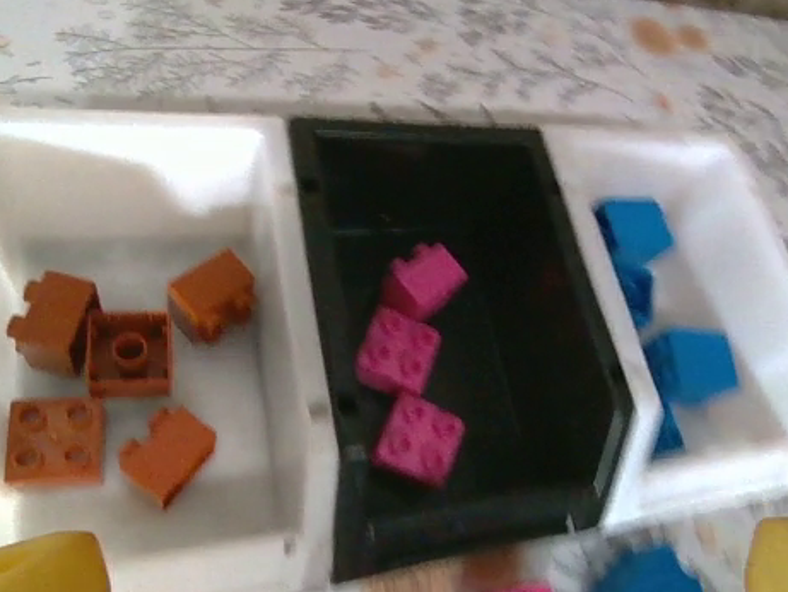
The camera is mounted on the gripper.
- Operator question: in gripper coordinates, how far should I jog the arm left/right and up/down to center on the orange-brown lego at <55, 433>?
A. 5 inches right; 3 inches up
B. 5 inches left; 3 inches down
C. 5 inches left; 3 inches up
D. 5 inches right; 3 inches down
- B. 5 inches left; 3 inches down
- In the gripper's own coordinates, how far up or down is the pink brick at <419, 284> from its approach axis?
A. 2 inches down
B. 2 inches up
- A. 2 inches down
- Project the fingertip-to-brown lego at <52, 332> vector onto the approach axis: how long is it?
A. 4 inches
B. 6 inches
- B. 6 inches
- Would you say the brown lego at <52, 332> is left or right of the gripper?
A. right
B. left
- B. left
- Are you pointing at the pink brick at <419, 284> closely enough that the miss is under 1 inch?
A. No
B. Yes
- A. No
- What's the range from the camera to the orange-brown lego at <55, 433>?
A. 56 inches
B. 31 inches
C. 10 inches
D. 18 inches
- C. 10 inches
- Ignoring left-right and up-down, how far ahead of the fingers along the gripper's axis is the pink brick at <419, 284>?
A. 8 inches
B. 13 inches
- A. 8 inches
